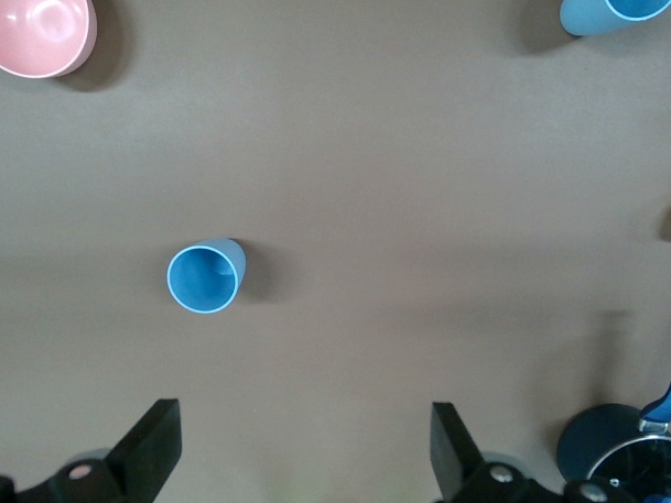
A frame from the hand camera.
(1) What's the distance from my viewpoint to point x=312, y=319 (centimetres)? Just the number.
Solution: 59.6
(2) What is the depth value of point x=661, y=474 (centimetres)? Just the number.
Solution: 56.0
(3) So which is further, point x=584, y=386 or point x=28, y=129?
Solution: point x=584, y=386
(4) Tell me the distance from the viewpoint to point x=296, y=343. Answer in centimetres. Just the number.
Solution: 60.4
(5) Kindly provide the distance between point x=296, y=343 and point x=312, y=319. Answer in centimetres. Just the number.
Solution: 4.3
(6) distance from camera to point x=216, y=468 (centimetres)? Just the number.
Solution: 65.2
(7) how far away is point x=436, y=334 from the camera in this shot
Answer in centimetres. Just the number.
Solution: 60.2
(8) What's the as-the-crow-flies distance from point x=436, y=334 to point x=584, y=386 (centimetres)? Just the number.
Solution: 24.2
